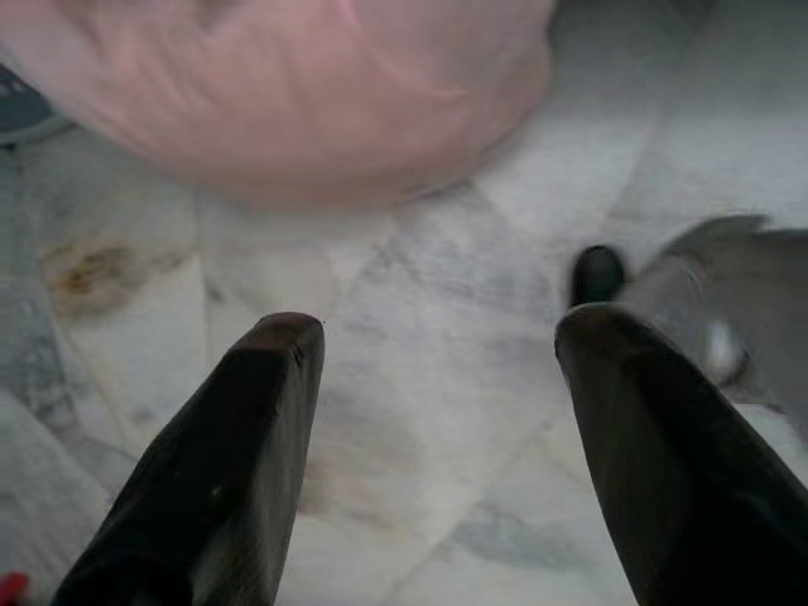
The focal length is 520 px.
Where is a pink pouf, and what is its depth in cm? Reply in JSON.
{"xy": [268, 101], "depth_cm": 36.6}
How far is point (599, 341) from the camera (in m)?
0.087
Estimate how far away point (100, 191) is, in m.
0.762
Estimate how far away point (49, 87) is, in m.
0.369
